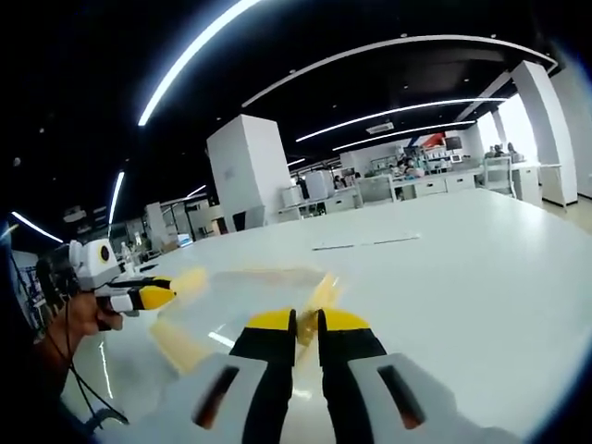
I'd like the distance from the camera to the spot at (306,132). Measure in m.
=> About 5.175 metres
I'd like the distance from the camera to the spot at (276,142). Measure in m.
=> About 3.649 metres
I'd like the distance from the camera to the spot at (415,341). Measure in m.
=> About 0.152 metres
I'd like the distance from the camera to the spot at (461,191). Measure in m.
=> About 0.784 metres
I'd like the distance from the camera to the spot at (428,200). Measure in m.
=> About 0.807 metres
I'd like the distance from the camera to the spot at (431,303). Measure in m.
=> About 0.198 metres
